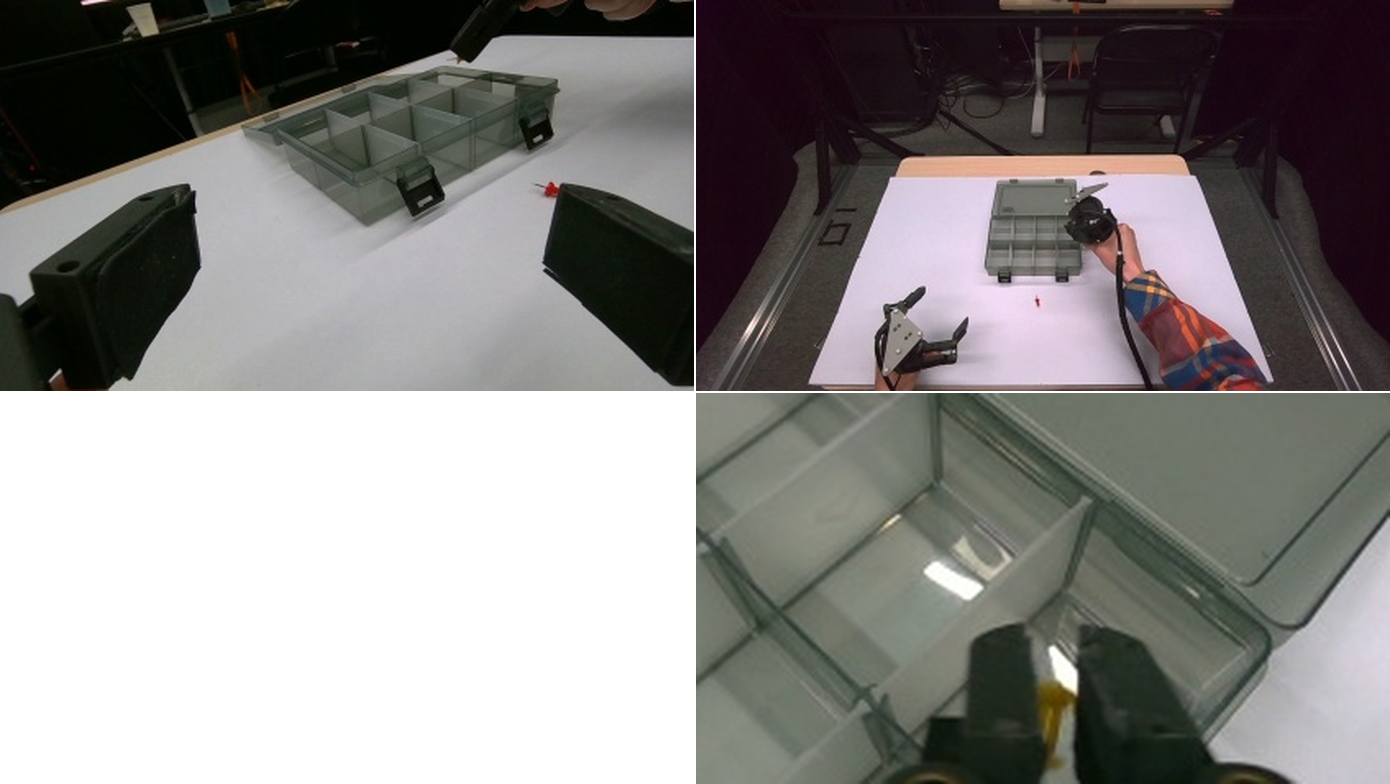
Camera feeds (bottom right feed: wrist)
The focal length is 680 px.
farther object (the point at (1388, 726) | the point at (860, 751)): the point at (1388, 726)
the point at (1184, 535) distance from lens: 19.1 centimeters
the point at (975, 622) range from camera: 13.9 centimeters
the point at (872, 488) camera distance: 17.0 centimeters
closer to viewer the point at (1222, 529) vs the point at (1019, 606): the point at (1019, 606)
3D distance between the point at (872, 488) and the point at (1019, 606): 4.8 centimeters
